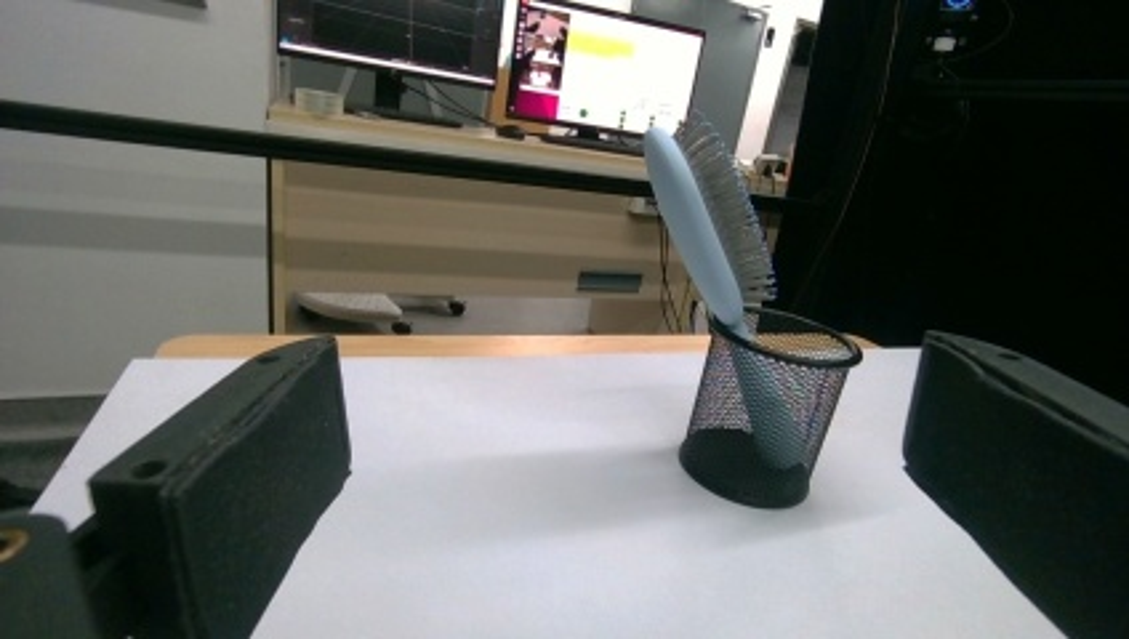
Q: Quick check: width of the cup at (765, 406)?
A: 7.6 centimeters.
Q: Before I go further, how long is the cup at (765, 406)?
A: 12.8 centimeters.
